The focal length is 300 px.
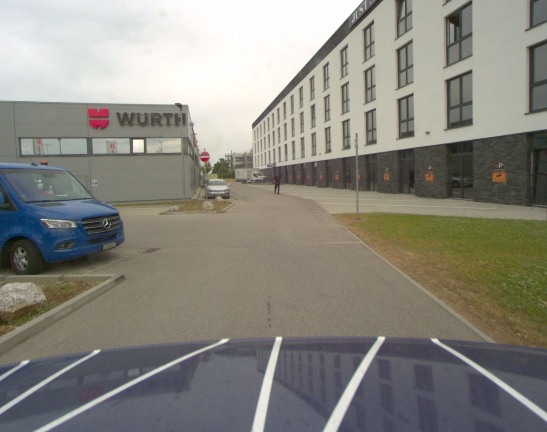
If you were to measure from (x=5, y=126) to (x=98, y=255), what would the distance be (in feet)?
60.8

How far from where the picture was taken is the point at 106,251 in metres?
6.57

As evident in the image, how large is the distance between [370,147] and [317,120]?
11.7 m

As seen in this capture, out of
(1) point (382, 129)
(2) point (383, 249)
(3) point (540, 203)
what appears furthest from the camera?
(1) point (382, 129)

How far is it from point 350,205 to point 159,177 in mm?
12941

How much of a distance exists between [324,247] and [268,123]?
177ft

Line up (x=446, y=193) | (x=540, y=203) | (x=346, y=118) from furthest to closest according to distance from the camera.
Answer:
(x=346, y=118) > (x=446, y=193) > (x=540, y=203)

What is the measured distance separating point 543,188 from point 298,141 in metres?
30.4

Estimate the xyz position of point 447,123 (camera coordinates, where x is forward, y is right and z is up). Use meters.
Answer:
(15.00, 8.97, 4.75)

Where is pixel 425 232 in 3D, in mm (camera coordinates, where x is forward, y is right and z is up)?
(8286, 4163, -445)

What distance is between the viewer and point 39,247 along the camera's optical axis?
5.62 m

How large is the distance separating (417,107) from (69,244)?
58.3 ft

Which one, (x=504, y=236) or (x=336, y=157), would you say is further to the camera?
(x=336, y=157)

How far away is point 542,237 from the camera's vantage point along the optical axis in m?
7.10

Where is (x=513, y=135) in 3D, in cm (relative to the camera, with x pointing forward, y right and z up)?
(1171, 967, 323)

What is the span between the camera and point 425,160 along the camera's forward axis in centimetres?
1670

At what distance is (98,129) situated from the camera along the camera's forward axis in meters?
19.4

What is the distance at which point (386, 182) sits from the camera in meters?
20.7

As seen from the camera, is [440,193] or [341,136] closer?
[440,193]

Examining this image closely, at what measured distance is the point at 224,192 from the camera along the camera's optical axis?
22.6m

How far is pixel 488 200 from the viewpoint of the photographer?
13.1 metres

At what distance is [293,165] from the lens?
42.9m

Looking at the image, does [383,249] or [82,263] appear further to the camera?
[383,249]
